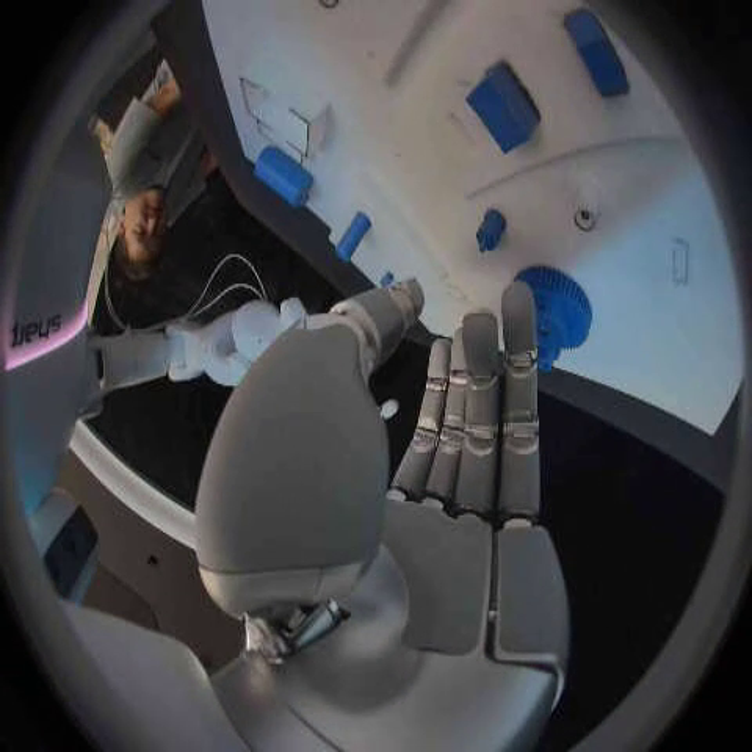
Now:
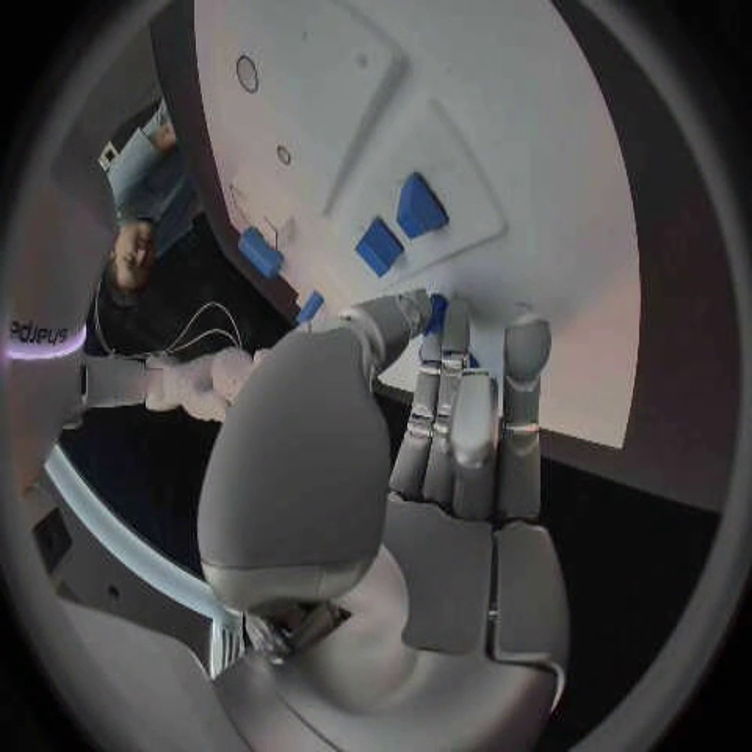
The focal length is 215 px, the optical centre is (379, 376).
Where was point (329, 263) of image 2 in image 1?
[384, 167]
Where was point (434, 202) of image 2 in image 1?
moved
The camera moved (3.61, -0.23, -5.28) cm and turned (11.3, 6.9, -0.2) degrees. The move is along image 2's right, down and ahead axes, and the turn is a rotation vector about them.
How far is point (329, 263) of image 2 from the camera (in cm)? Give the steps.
Match in image 1: (384, 167)
Lens distortion: too large to triangulate
Depth by eye ≈ 19.7 cm
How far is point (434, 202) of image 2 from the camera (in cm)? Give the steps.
Match in image 1: it moved, so can't triangulate
Depth by eye ≈ 8.0 cm
